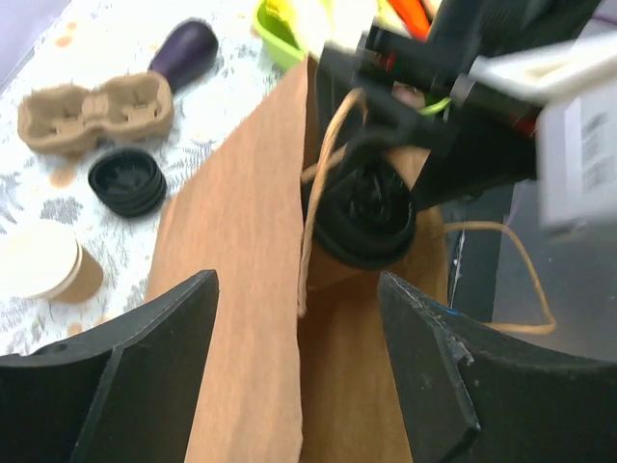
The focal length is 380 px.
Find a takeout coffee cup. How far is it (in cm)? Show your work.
Position in the image: (45, 264)
Edge pixels: (47, 299), (55, 222)
Apparent span = √((55 − 47)² + (299 − 222)²) = 77 px
Actual span ≈ 8.8 cm
Depth = focal length × actual span / apparent span = 380 × 8.8 / 77 = 43.4 cm
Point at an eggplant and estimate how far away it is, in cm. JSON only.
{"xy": [185, 57], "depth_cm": 59.7}
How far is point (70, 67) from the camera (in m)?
0.654
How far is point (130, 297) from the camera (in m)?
0.502
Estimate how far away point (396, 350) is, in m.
0.123
